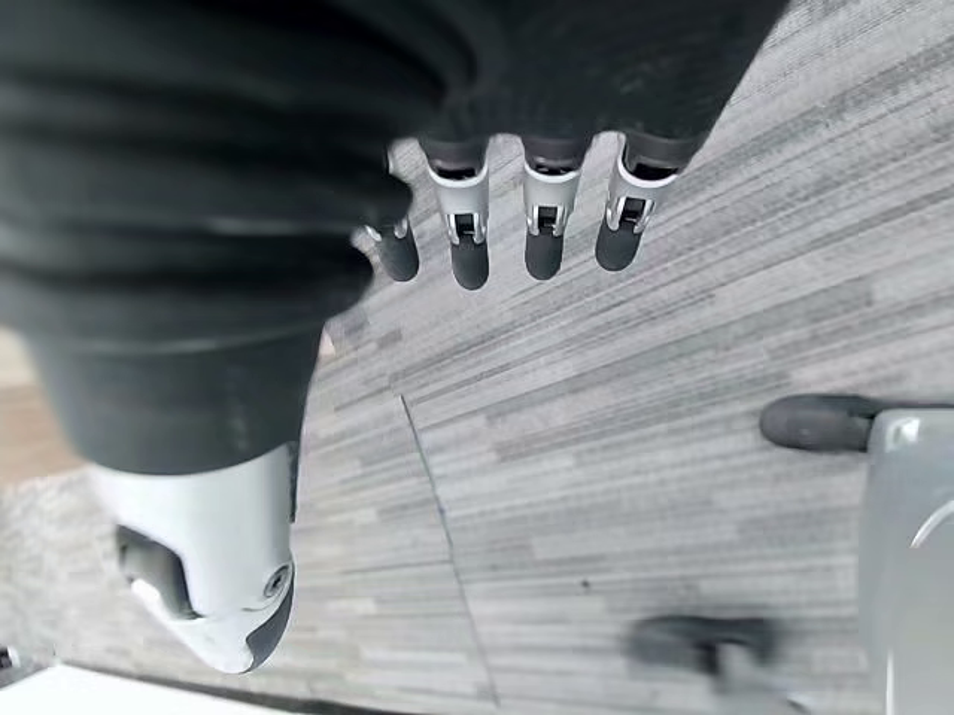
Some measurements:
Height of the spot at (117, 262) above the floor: 61.3 centimetres
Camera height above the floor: 64.3 centimetres
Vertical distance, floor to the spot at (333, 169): 59.4 centimetres
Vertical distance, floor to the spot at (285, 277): 59.7 centimetres
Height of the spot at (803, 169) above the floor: 0.0 centimetres
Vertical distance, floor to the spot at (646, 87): 54.5 centimetres
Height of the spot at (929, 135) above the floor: 0.0 centimetres
